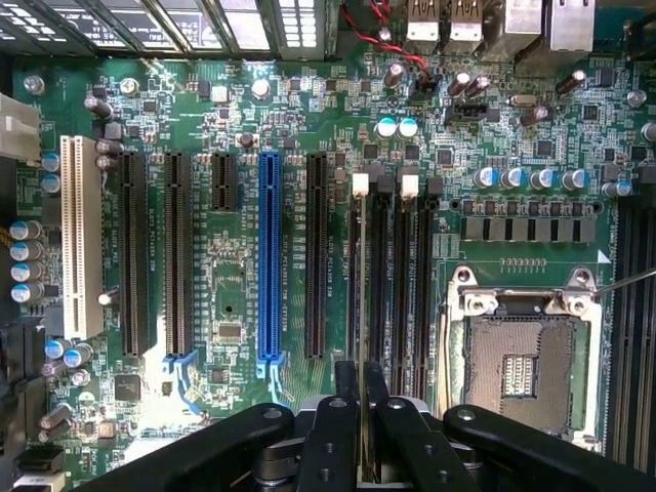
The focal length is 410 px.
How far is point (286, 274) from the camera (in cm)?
18.4
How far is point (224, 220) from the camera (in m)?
0.18
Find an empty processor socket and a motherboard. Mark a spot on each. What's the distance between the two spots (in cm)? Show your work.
Empty processor socket: at (524, 358), depth ≈ 18.6 cm
Motherboard: at (237, 298), depth ≈ 18.5 cm
Offset in the image plane ≈ 13.6 cm
Depth offset = 18.6 - 18.5 = 0.1 cm
Distance = sqrt(offset in the image plane^2 + depth offset^2) = sqrt(13.6^2 + 0.1^2) = 13.6 cm
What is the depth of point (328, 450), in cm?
8.6
